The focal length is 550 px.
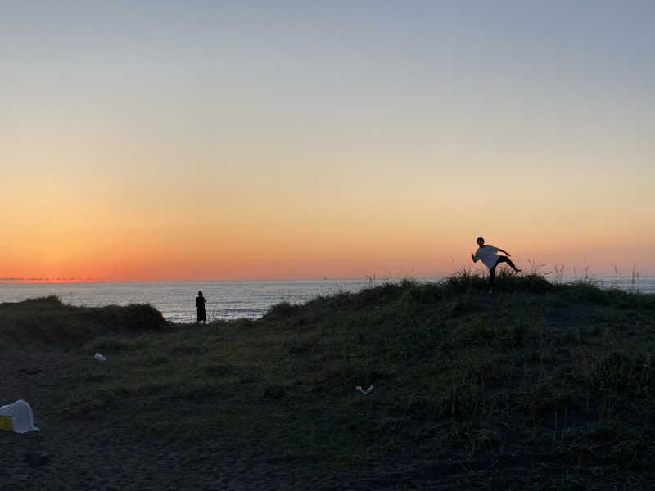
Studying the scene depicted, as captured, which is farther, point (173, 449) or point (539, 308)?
point (539, 308)

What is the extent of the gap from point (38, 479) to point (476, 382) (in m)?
6.31

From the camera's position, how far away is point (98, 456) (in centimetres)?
759

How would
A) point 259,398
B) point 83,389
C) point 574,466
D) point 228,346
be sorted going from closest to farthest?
point 574,466
point 259,398
point 83,389
point 228,346

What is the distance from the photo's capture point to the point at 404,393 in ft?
30.5

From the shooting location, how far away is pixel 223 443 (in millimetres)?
7879

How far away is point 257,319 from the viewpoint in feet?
71.1

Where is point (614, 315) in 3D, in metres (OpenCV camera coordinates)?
(6.42, 1.57, 12.28)

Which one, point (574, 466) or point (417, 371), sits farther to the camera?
point (417, 371)

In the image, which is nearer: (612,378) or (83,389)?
(612,378)

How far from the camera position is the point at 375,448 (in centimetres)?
727

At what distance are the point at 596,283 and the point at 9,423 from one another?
1475cm

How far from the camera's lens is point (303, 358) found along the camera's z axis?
12.9 m

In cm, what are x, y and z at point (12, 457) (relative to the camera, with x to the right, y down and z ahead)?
(-424, 286, 740)

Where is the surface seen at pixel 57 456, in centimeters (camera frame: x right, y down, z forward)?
(-371, 290, 756)

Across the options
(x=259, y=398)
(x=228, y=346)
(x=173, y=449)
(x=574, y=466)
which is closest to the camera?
(x=574, y=466)

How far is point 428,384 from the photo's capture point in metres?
9.41

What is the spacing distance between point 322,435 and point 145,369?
7.10 meters

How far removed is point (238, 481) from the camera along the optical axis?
21.3ft

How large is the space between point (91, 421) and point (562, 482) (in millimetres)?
7518

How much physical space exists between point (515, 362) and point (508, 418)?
2206 millimetres

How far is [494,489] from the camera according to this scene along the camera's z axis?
232 inches

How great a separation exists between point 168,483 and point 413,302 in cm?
972
